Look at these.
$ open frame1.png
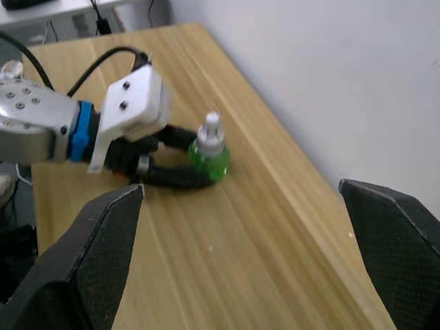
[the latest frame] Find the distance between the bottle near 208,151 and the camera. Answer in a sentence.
The image puts the bottle near 208,151 at a depth of 29.2 centimetres.
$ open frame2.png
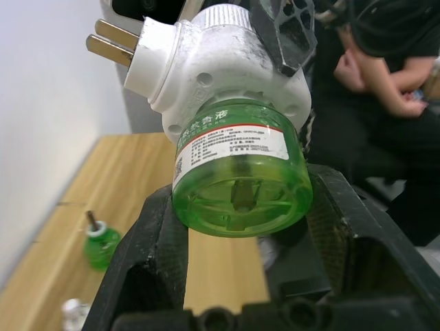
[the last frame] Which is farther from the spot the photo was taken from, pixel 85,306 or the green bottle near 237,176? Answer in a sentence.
Ranking pixel 85,306 and the green bottle near 237,176 by depth, the farther comes out as pixel 85,306.
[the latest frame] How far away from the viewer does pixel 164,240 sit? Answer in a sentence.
The distance between the camera and pixel 164,240 comes out to 6.8 centimetres.
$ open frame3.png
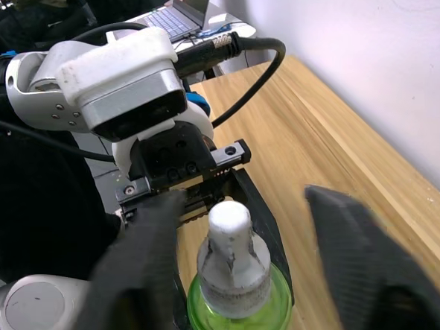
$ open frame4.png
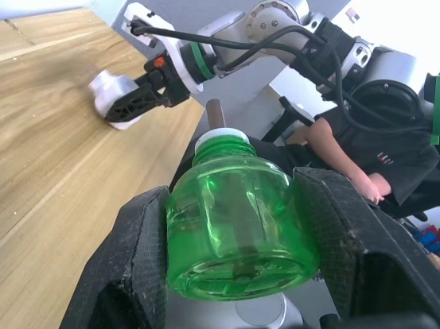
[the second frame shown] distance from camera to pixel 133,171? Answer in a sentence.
The camera sees pixel 133,171 at a depth of 41.7 centimetres.
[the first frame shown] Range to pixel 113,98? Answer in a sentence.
The distance between the camera and pixel 113,98 comes out to 23.4 centimetres.
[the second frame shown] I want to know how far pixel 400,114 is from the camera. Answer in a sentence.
The image puts pixel 400,114 at a depth of 85.5 centimetres.
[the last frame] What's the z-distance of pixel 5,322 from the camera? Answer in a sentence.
The estimated depth of pixel 5,322 from the camera is 20.6 centimetres.
